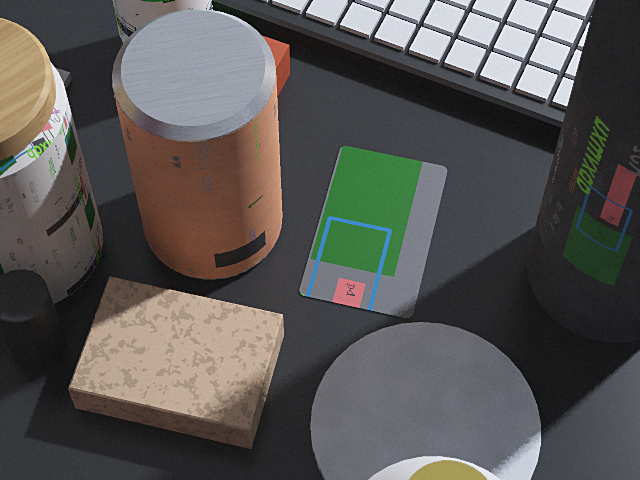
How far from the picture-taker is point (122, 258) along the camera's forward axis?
2.113 feet

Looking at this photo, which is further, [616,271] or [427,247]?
[427,247]

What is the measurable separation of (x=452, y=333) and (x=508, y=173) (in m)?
0.10

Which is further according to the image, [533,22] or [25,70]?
[533,22]

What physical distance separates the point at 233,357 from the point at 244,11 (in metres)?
0.20

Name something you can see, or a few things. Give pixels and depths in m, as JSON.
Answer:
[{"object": "box", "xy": [178, 362], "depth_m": 0.593}]

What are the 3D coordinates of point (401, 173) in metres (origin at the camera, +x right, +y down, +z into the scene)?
(0.040, -0.032, 0.667)

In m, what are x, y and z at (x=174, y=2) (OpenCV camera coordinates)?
(-0.067, -0.110, 0.631)

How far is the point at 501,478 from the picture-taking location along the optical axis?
58.5cm

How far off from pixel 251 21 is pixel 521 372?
0.23m

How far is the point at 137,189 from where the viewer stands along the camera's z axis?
59.8 centimetres

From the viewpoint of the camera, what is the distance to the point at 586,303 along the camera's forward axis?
23.58 inches

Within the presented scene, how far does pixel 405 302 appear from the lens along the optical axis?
631 millimetres

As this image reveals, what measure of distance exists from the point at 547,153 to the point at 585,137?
15.6 centimetres

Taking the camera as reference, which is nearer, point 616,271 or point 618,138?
point 618,138

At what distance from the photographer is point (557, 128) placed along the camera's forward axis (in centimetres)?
66.9

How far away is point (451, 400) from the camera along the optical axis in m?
0.60

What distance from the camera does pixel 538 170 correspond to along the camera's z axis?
669mm
